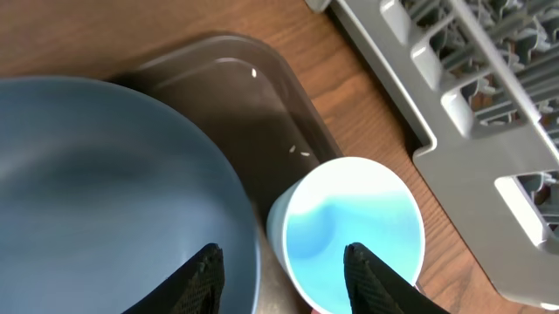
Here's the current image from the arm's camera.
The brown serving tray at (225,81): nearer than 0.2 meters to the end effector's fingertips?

yes

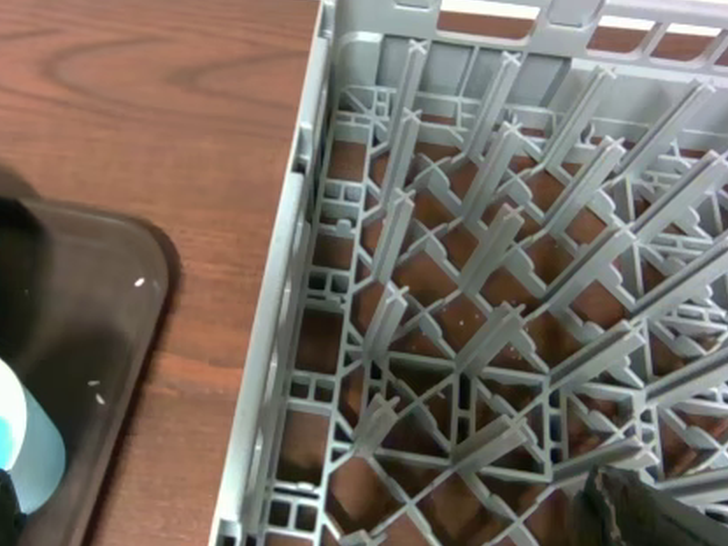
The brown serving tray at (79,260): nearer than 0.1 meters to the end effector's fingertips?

no

